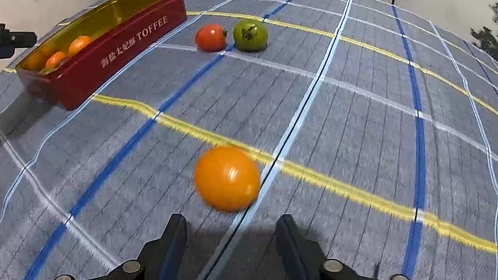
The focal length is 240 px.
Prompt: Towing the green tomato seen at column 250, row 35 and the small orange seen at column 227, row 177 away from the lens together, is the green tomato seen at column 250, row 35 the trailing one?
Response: no

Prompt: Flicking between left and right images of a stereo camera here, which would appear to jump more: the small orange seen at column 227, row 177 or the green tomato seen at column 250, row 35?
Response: the small orange

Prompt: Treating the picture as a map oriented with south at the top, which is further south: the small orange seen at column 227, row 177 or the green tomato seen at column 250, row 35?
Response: the green tomato

